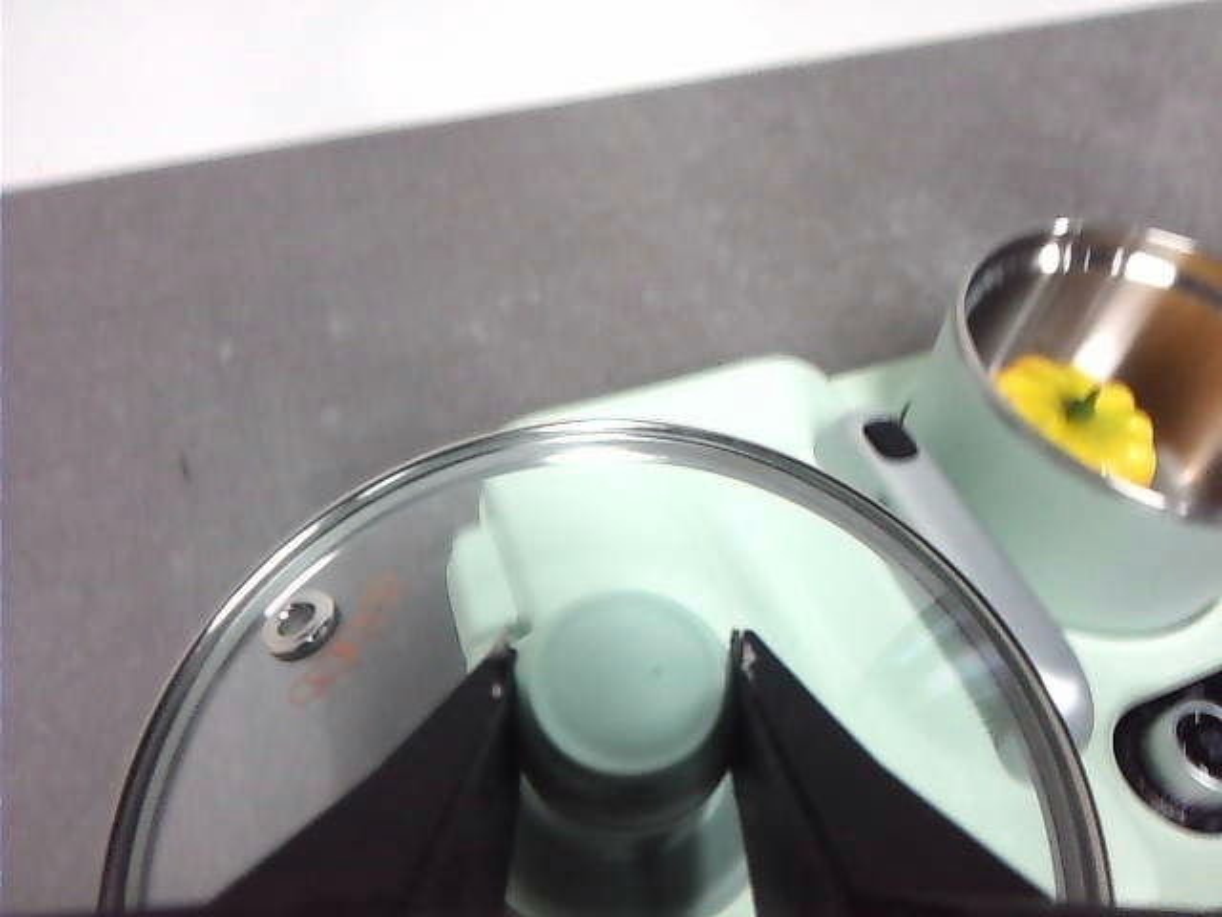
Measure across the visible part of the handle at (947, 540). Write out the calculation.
Physical size ≈ 12.8 cm
Endpoints: (838, 419), (1091, 698)
Apparent size = √((1091 − 838)² + (698 − 419)²) = 377 px
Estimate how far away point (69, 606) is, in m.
0.403
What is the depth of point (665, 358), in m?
0.524
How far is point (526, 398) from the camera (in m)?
0.499
